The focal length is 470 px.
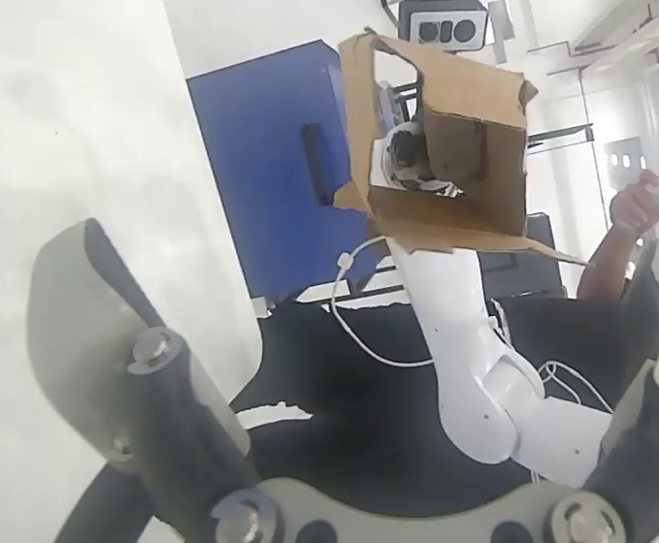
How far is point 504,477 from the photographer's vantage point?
671 millimetres

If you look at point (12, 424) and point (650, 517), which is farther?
point (12, 424)

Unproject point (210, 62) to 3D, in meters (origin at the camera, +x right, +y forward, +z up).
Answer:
(-0.524, 2.061, 0.912)

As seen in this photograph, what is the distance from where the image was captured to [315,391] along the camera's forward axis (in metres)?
0.905

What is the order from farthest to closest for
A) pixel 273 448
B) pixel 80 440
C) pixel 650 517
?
1. pixel 273 448
2. pixel 80 440
3. pixel 650 517

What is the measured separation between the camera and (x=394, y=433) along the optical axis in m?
0.783

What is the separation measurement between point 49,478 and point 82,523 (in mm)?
368

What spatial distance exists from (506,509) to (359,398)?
0.813 m

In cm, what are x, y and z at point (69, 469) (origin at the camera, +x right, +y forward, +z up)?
(-20.2, 41.2, -15.4)

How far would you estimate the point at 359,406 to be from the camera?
2.767ft

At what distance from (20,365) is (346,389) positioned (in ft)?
1.857

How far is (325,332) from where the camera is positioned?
929 millimetres

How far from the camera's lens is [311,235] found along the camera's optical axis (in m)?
0.812

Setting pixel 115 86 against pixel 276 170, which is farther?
pixel 276 170

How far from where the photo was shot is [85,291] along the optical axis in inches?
3.52

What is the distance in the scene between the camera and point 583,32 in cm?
617.5

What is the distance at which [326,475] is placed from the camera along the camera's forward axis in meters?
0.820

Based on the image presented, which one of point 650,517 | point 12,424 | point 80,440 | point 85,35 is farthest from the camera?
point 85,35

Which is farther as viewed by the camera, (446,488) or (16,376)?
(446,488)

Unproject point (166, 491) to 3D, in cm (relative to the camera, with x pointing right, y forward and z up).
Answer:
(-2.2, 7.1, -3.0)

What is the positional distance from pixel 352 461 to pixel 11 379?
55.5 cm

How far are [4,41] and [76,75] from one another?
73mm

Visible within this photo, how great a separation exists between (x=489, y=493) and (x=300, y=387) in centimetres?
39.1
